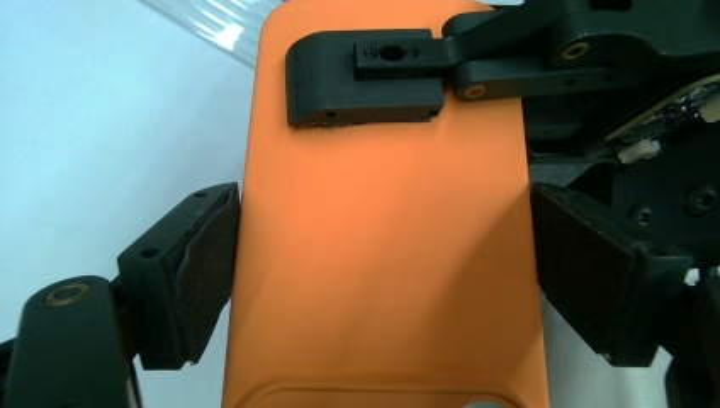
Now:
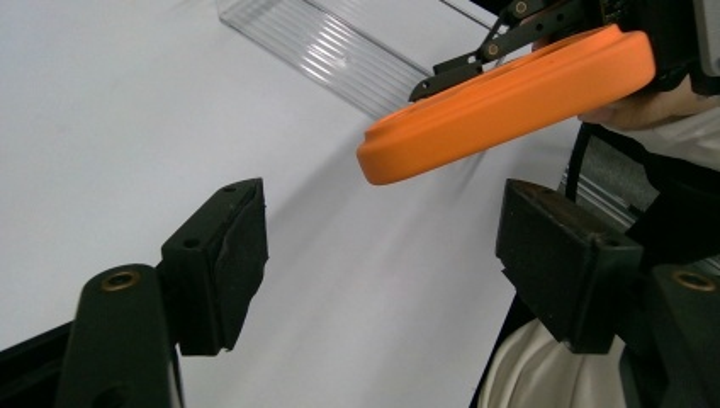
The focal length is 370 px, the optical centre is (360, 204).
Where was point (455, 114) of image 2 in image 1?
moved
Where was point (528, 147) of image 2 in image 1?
hidden
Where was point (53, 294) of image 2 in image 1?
out of view
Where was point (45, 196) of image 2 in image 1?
out of view
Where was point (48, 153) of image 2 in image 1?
out of view
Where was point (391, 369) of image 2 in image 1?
out of view
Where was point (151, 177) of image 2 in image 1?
out of view
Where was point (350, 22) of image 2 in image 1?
out of view
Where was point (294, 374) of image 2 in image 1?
out of view
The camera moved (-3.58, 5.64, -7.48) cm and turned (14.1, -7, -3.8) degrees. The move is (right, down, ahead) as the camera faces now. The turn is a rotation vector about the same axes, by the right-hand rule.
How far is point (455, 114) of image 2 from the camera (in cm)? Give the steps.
In image 1: it moved, so can't triangulate
Estimated depth ≈ 8.9 cm
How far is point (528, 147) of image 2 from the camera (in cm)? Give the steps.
In image 1: hidden, so can't triangulate
Estimated depth ≈ 37.0 cm
